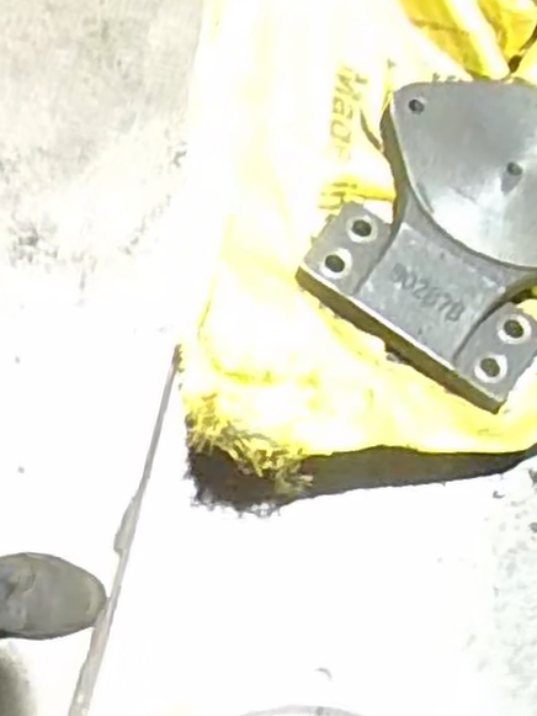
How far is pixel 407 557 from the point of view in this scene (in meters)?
0.541

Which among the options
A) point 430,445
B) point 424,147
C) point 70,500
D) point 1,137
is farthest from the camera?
point 1,137

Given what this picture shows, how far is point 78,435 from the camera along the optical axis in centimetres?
125.8

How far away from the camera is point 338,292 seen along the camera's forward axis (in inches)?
21.85

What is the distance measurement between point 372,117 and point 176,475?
25.8cm

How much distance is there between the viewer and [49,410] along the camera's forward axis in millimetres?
1272

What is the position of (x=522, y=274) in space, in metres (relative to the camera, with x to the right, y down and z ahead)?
(0.149, -0.049, 0.551)

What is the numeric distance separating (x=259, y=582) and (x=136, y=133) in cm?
100.5

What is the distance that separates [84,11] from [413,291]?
113.7 cm

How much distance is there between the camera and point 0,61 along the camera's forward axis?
1441mm

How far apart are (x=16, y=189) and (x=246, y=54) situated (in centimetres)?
86.4

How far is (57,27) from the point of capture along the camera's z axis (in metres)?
1.476

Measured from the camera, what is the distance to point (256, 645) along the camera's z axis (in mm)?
520

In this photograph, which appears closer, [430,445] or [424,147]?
[430,445]

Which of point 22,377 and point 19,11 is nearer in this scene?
point 22,377

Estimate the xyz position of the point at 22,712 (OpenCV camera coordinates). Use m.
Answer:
(-0.314, 0.453, 1.170)

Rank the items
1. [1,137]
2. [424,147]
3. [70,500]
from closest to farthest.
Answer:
[424,147]
[70,500]
[1,137]

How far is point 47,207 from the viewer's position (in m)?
1.366

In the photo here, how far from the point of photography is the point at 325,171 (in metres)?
0.583

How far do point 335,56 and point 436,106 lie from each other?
0.072 metres

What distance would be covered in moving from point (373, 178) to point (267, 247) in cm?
8.8

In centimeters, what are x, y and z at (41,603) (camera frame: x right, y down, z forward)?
(-28.5, 30.7, 115.0)
